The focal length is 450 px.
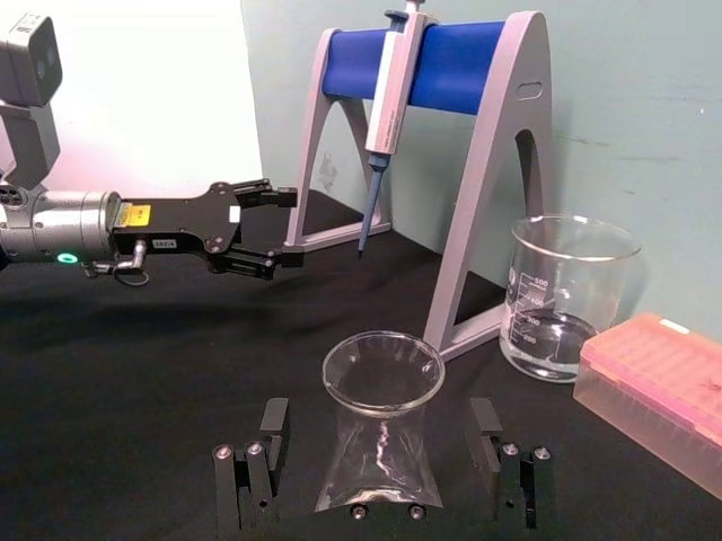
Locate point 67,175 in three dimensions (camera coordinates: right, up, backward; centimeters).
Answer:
(-62.1, 20.4, -93.8)

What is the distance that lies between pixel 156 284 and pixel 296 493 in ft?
1.139

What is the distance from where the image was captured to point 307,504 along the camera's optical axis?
0.893 feet

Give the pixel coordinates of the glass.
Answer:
(379,452)

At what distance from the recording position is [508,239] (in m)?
0.491

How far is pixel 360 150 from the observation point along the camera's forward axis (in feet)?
2.010

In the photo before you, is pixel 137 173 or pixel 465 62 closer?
pixel 465 62

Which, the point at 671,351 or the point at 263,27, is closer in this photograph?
the point at 671,351

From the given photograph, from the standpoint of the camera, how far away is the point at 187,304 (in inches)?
19.20

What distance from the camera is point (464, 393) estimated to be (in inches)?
14.08

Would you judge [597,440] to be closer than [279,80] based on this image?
Yes

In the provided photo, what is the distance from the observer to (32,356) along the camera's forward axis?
16.14 inches

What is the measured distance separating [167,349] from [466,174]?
0.312m

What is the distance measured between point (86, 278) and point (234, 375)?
297 mm

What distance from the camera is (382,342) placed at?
0.600 feet

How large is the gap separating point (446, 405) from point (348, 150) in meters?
0.501

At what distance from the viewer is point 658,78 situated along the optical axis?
0.326 m

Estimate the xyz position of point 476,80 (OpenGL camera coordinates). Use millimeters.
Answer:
(92, 149, -346)
